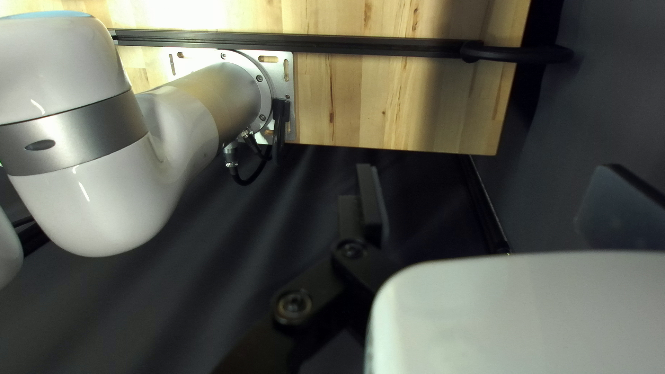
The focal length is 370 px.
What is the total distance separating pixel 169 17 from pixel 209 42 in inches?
2.64

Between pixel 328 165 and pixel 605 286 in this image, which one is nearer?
pixel 605 286

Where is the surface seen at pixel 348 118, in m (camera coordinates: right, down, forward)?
(0.028, -0.094, 0.521)

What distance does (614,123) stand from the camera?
0.406 m

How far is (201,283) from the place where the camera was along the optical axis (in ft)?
1.940

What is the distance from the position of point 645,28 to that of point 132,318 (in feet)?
2.325

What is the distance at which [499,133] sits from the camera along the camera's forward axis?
498 mm

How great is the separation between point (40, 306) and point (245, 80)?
450 millimetres

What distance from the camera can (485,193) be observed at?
77.3 cm

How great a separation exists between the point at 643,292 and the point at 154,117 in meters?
0.357

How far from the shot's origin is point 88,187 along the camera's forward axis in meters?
0.260

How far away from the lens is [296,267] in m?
0.637

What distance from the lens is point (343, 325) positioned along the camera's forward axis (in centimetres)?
10.4

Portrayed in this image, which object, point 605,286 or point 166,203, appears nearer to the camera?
point 605,286

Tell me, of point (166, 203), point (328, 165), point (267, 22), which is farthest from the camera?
point (328, 165)

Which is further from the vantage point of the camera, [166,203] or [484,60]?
[484,60]

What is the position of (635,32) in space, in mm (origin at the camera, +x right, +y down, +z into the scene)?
(313, -156, 376)

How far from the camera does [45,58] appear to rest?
8.87 inches

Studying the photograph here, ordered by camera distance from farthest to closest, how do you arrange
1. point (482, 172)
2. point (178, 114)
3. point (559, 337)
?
point (482, 172) > point (178, 114) > point (559, 337)

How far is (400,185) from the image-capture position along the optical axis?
0.857m

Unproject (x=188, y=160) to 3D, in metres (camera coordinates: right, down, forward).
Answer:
(-0.128, -0.022, 0.335)

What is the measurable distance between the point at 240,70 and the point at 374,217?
41.5 centimetres

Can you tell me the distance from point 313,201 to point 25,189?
23.39 inches
